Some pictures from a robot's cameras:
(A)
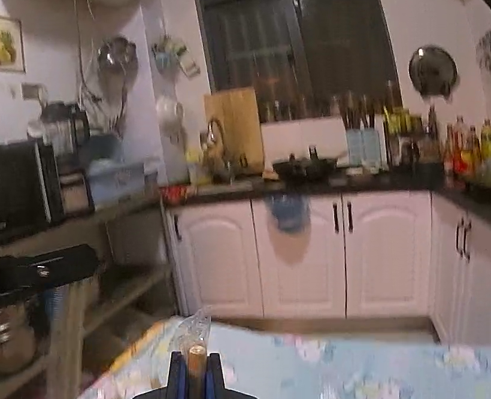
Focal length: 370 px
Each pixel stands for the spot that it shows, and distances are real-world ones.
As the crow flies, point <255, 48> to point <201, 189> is one hundred seven centimetres.
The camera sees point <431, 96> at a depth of one hundred eighty-nine centimetres.
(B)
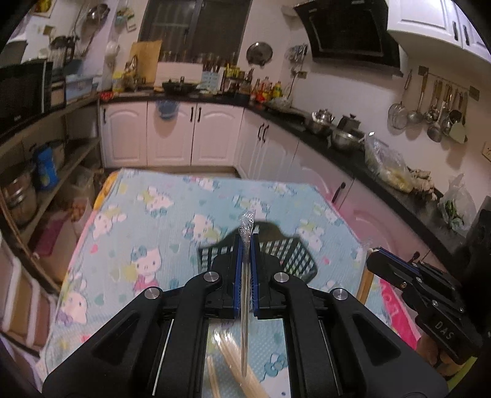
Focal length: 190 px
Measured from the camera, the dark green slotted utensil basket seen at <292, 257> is thirty-two centimetres away.
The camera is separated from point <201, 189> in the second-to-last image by one hundred ninety-one centimetres.
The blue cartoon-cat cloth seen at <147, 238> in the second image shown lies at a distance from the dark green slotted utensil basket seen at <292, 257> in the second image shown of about thirty-one centimetres.
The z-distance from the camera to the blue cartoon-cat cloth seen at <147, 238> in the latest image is thirty-eight centimetres.
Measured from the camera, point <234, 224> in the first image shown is one hundred seventy-one centimetres away.
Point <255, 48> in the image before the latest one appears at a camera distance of two hundred thirty centimetres.
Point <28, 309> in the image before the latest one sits eighty-eight centimetres from the camera.
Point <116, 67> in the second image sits one hundred twenty-six centimetres from the camera.
